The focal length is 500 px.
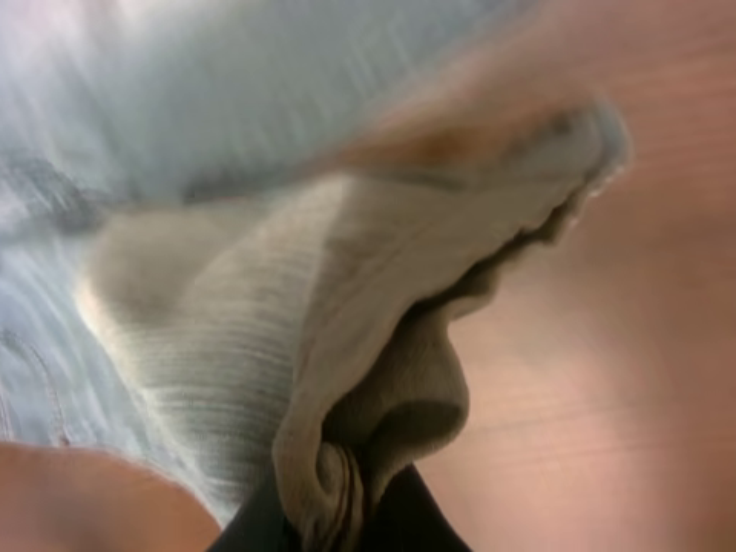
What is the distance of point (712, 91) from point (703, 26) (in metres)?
0.027

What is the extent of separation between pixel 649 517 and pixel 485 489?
9.5 cm

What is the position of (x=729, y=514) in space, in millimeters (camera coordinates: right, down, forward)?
(206, 136, 295)

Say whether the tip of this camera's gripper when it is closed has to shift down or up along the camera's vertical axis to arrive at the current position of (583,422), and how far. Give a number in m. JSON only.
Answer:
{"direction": "down", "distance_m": 0.050}

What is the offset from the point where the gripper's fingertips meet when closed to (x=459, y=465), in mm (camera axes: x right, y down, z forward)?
(65, 88, 231)

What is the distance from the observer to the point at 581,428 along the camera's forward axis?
0.970ft

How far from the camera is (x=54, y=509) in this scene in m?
0.455

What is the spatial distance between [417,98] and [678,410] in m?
0.217

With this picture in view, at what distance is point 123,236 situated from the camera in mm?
309

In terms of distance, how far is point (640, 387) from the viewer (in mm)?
278

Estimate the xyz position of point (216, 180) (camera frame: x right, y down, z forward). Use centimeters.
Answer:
(-8.8, -5.6, 28.6)

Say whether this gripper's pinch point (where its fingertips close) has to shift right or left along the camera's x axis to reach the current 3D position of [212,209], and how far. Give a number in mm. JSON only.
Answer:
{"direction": "left", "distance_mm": 87}

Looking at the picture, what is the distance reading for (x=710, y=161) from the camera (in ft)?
0.751

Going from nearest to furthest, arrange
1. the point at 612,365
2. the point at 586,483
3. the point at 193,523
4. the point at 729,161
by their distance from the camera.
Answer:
the point at 729,161 < the point at 612,365 < the point at 586,483 < the point at 193,523

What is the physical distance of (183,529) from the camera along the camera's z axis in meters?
0.420

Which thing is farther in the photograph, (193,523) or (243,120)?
(193,523)

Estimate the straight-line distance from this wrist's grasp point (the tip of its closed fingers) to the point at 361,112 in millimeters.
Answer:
197

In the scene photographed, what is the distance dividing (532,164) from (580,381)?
4.92 inches

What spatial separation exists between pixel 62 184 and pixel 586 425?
35.6 centimetres

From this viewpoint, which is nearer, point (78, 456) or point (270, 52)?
point (270, 52)

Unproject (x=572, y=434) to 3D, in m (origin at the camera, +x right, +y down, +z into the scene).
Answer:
(0.119, 0.093, 0.298)

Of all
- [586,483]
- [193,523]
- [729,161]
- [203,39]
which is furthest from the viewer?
[193,523]

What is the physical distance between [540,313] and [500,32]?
14.2 cm

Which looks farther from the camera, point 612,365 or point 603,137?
point 612,365

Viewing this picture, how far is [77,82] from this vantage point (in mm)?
280

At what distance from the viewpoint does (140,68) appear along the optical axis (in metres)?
0.269

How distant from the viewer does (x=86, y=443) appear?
0.402 m
